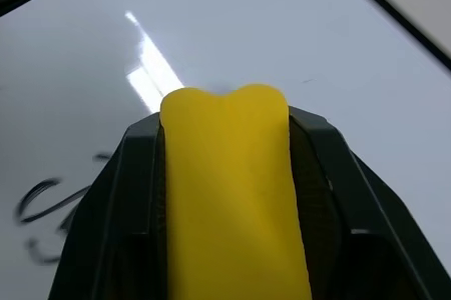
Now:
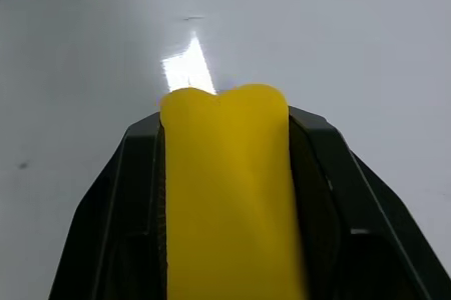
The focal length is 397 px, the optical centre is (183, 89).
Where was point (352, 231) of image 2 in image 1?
on the gripper
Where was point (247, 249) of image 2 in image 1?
moved
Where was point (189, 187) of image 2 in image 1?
moved
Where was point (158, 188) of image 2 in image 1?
on the gripper
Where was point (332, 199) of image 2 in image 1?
on the gripper
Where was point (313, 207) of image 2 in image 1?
on the gripper
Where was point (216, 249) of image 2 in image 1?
moved
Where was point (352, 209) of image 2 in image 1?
on the gripper
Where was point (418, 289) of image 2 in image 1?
on the gripper
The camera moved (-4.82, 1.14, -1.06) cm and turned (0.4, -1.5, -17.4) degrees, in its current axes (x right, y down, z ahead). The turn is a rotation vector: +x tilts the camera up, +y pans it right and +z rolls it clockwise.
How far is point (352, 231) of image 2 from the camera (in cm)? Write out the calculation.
Match in image 1: it moves with the camera, so can't triangulate
Depth by eye ≈ 6.0 cm
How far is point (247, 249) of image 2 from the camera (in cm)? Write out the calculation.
Match in image 1: it moved, so can't triangulate
Depth by eye ≈ 7.3 cm
